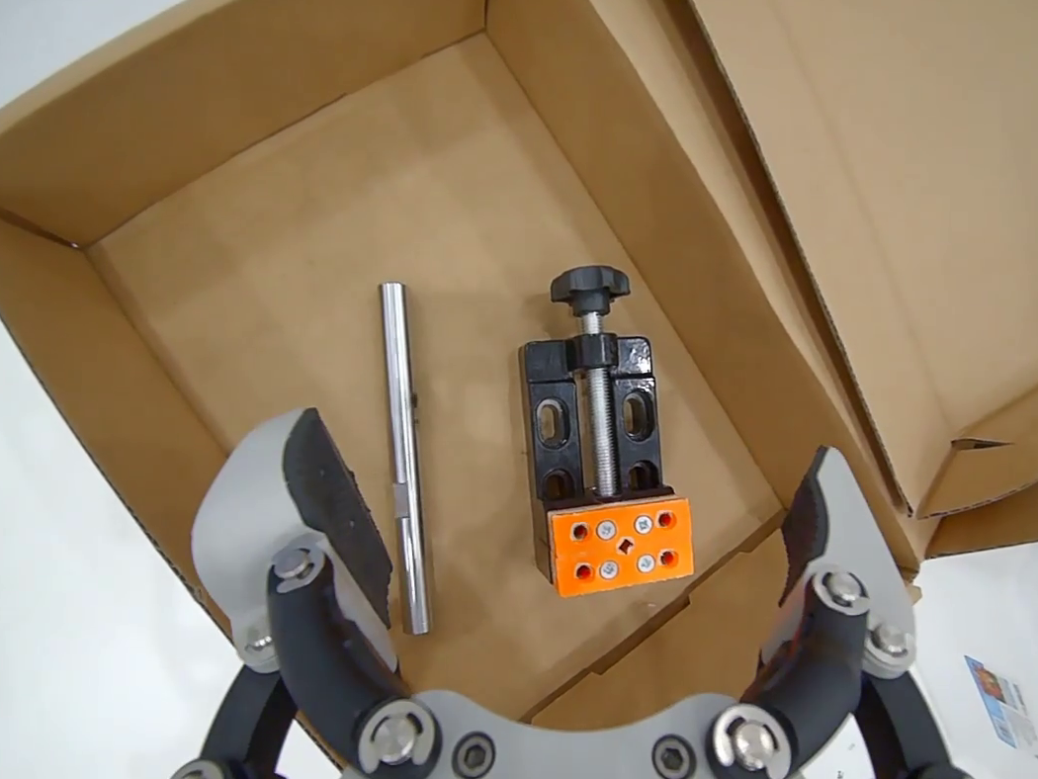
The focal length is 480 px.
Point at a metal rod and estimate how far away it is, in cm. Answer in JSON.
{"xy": [405, 459], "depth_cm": 20.9}
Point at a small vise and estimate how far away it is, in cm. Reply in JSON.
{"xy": [603, 478], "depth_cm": 19.9}
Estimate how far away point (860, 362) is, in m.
0.18
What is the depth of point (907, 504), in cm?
18.7
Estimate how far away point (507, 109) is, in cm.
22.0
